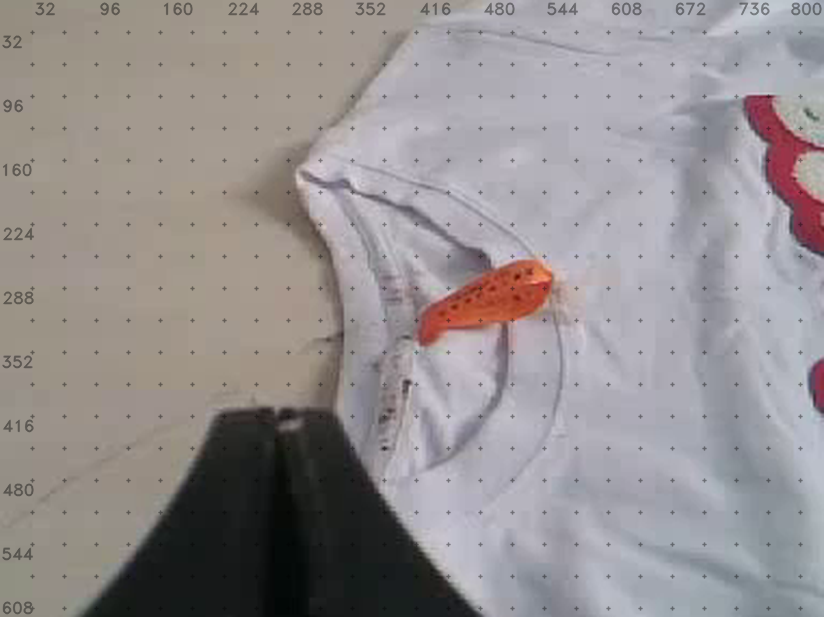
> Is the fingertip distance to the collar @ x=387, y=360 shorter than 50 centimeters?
Yep
